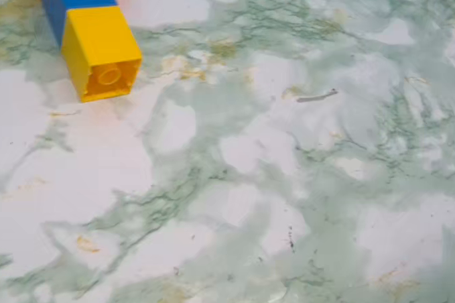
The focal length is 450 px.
> What depth does the camera see the yellow brick near (102, 53) at? [mm]
About 247mm
> Can I get the width of the yellow brick near (102, 53)? [mm]
About 42mm
